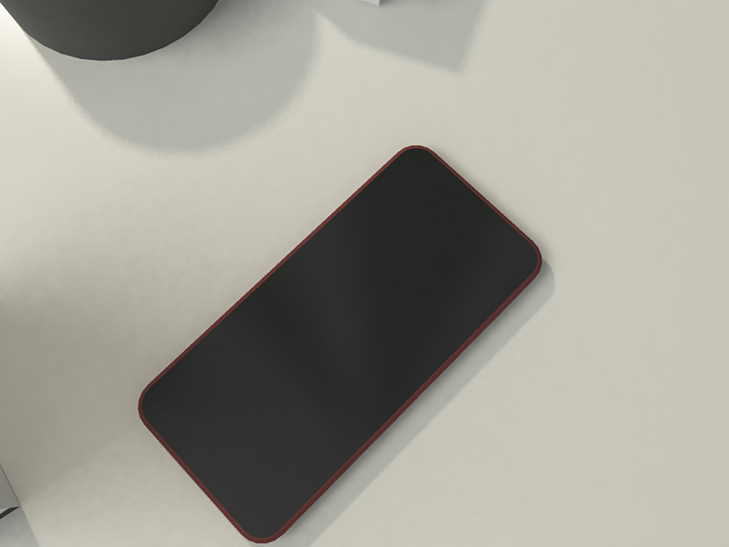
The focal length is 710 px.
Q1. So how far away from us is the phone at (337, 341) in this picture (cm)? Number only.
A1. 27.0

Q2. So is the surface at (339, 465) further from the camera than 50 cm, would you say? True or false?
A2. false

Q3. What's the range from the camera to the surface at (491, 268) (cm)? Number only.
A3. 27.6

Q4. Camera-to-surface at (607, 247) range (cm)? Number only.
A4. 28.5

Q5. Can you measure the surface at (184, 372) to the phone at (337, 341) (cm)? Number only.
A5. 5.9

